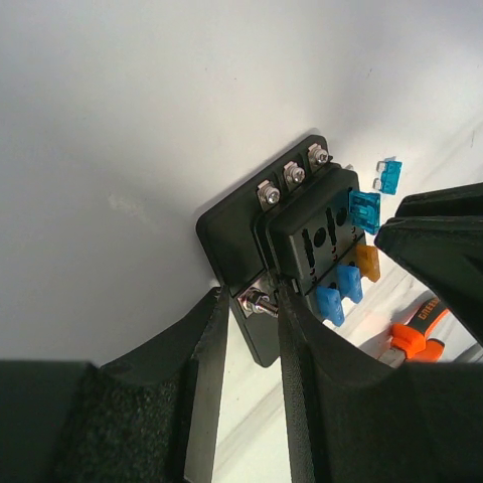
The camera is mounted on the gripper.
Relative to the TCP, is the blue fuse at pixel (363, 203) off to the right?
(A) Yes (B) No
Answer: A
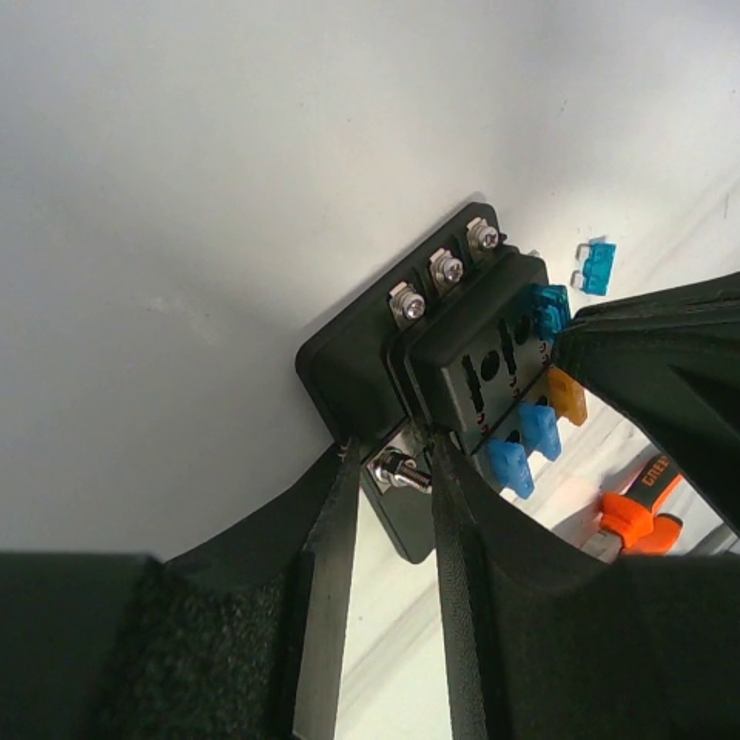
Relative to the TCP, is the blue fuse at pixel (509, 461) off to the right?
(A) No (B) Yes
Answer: B
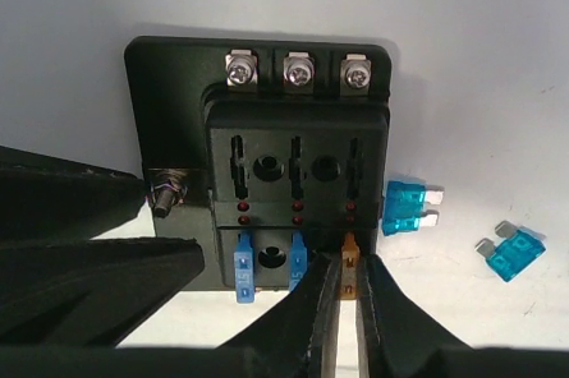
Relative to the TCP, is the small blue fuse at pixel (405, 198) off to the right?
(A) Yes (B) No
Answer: A
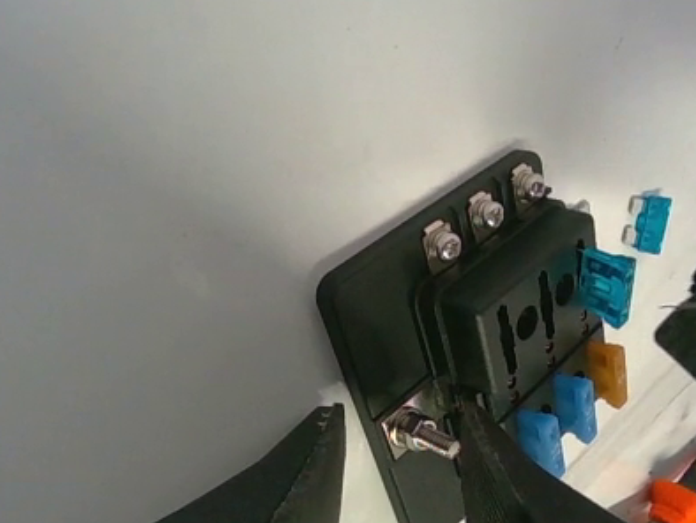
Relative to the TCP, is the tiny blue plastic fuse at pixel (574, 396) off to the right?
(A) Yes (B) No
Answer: A
